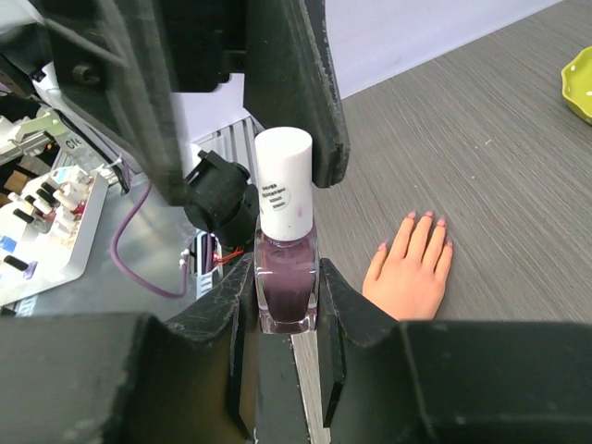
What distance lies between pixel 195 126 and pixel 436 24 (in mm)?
511

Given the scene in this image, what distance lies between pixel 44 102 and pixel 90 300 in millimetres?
328

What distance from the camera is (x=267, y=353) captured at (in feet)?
1.406

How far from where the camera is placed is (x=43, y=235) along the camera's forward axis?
718mm

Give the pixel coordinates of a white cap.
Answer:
(282, 181)

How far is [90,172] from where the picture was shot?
0.793 metres

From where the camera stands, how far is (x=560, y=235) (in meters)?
0.388

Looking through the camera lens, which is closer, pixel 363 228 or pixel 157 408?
pixel 157 408

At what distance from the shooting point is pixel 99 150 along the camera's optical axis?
0.730 meters

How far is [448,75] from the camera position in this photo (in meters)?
0.612

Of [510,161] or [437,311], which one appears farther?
[510,161]

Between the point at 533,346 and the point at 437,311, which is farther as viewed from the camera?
the point at 437,311

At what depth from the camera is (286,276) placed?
108mm

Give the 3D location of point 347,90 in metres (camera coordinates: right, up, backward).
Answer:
(0.103, 0.272, -0.747)

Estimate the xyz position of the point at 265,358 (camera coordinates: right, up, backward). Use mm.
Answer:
(-37, -161, -426)

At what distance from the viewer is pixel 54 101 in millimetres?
407

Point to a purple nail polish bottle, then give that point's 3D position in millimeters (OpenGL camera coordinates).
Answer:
(286, 277), at (-3, -17, -108)

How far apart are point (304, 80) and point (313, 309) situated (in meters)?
0.070

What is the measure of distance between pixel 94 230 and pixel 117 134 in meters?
0.693
